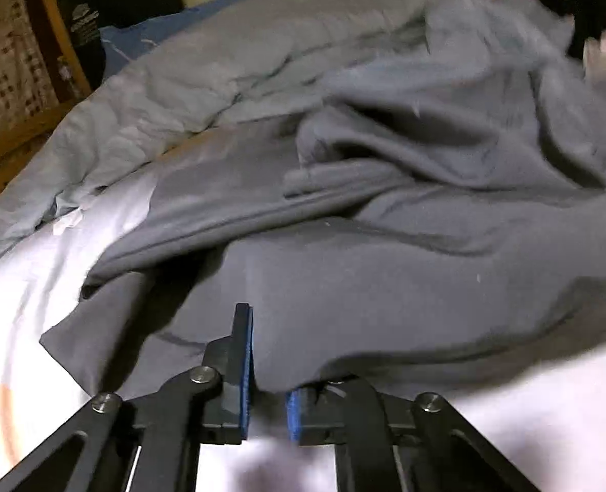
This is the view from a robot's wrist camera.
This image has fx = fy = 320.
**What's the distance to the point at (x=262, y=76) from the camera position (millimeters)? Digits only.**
592

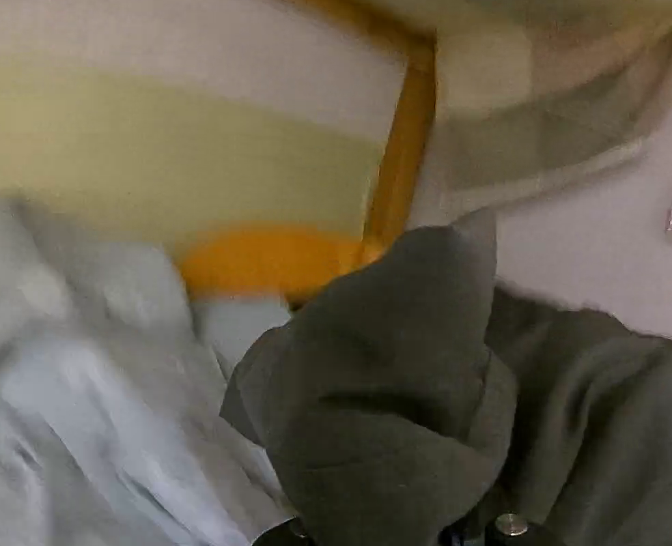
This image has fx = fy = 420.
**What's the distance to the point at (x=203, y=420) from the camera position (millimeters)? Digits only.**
408

